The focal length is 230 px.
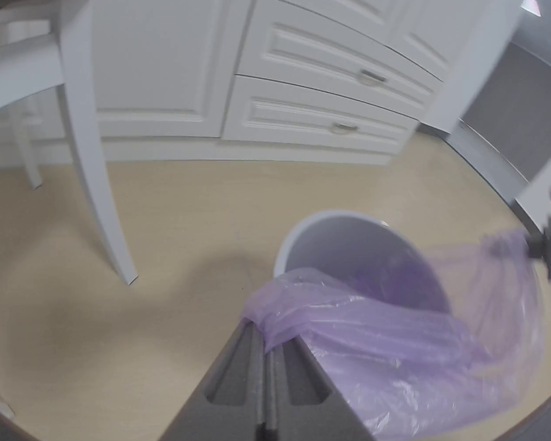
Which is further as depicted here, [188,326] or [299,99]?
[299,99]

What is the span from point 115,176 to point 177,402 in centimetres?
51.5

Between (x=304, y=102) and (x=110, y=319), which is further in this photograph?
(x=304, y=102)

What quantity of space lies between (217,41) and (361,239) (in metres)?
0.466

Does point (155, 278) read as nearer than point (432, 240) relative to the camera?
Yes

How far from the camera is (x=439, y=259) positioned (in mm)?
672

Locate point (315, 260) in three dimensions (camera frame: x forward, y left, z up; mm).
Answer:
(327, -57, -57)

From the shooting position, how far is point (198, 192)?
55.2cm

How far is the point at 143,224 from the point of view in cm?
44.5

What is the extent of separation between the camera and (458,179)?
4.388ft

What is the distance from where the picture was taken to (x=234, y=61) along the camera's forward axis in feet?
1.397

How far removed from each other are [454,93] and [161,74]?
2.260 m

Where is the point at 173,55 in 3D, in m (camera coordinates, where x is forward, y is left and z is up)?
(0.369, 0.208, 0.336)

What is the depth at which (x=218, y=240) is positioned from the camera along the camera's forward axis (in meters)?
0.485

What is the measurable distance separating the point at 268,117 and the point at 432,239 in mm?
711

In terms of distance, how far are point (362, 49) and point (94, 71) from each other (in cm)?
64.3

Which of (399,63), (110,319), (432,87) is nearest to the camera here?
(110,319)

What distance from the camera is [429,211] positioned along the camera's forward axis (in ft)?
2.869

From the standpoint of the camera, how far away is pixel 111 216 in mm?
238

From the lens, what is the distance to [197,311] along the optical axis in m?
0.376

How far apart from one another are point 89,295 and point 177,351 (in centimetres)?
18.4

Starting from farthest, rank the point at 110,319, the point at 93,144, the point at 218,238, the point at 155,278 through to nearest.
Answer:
the point at 218,238 → the point at 155,278 → the point at 110,319 → the point at 93,144

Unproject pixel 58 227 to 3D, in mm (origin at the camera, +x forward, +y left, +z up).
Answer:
(359, 453, -26)
